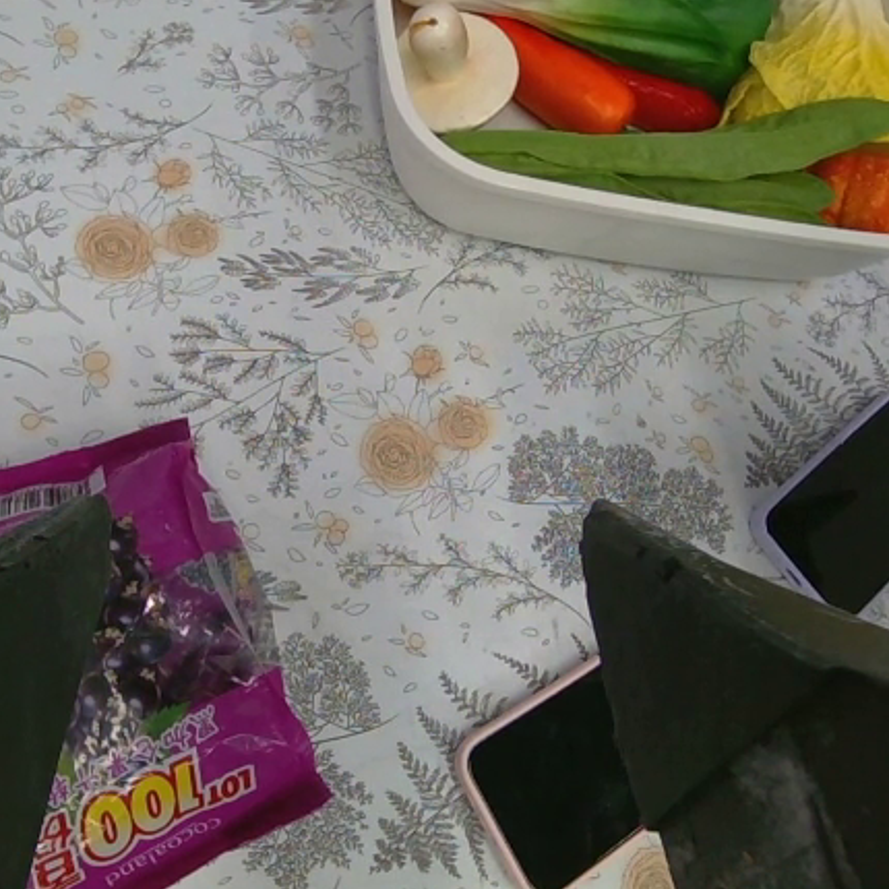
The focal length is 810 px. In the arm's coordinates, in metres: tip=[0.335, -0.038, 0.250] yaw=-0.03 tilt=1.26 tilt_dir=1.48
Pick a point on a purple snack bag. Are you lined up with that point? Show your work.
Purple snack bag: at (189, 755)
Going straight down, the gripper lands at: (251, 630)
Gap right in the picture ≈ -0.019 m
Gap up in the picture ≈ -0.044 m
Picture right, in the arm's axes = (cos(yaw), sin(yaw)) = (cos(-0.03), sin(-0.03)) = (1.000, -0.030)
Picture up, in the arm's axes = (-sin(yaw), cos(yaw)) = (0.030, 1.000)
Move = gap right × picture right + gap up × picture up = -0.019 × (1.000, -0.030) + (-0.044) × (0.030, 1.000) = (-0.020, -0.043) m
New position = tip + move = (0.335, -0.038) + (-0.020, -0.043) = (0.315, -0.081) m
Distance to move = √((-0.020)² + (-0.043)²) = 0.047 m
Lined up (within 0.02 m)? 0.047 ≥ 0.02, so no
